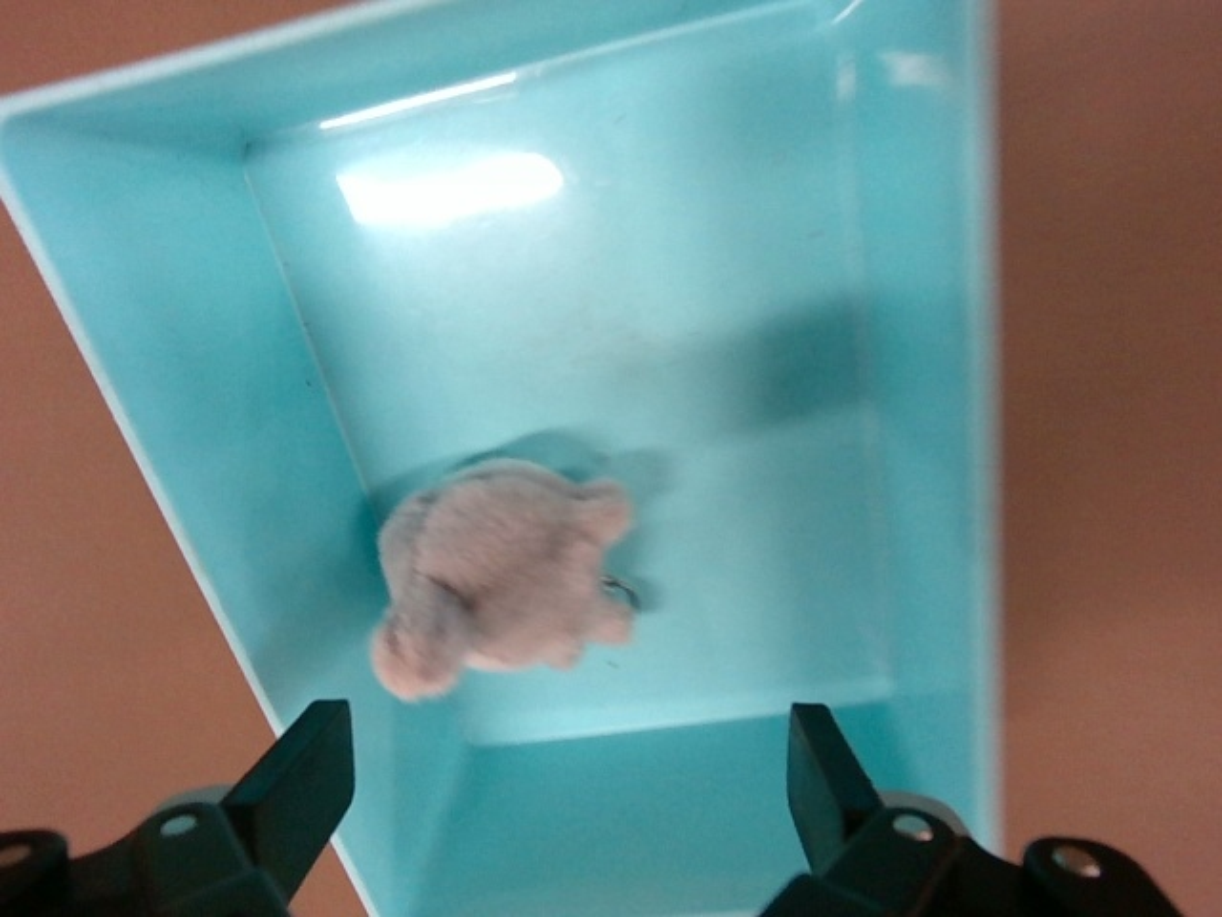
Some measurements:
| the plush toy seen at <493, 553> camera distance (millimeters) | 272 |
| the blue container seen at <659, 247> depth from viewpoint (millimeters) | 276 |
| breadth of the plush toy seen at <493, 553> (millimeters) | 83 |
